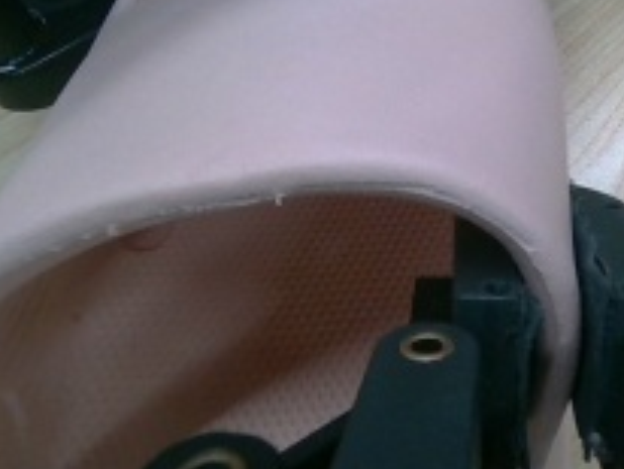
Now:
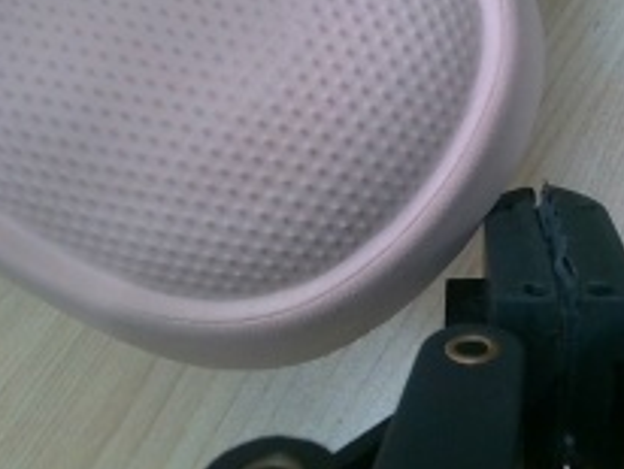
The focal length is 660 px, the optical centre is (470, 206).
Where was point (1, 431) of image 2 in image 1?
out of view
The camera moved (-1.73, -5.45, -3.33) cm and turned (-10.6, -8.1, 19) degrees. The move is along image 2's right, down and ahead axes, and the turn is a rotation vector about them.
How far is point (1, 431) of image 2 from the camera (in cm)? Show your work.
Same point in image 1: out of view, so can't triangulate
Depth by eye ≈ 21.4 cm
